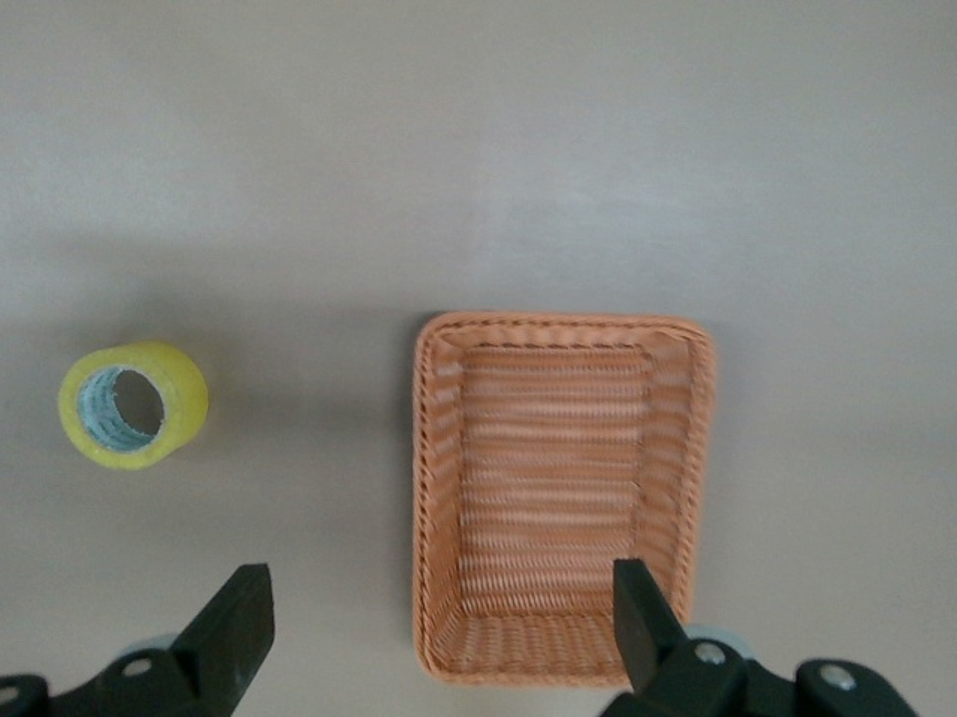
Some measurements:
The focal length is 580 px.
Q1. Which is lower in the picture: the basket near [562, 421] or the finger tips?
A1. the finger tips

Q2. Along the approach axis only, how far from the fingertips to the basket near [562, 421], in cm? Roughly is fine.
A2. 38

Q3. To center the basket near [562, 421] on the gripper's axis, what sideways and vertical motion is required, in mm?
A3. right: 90; down: 41

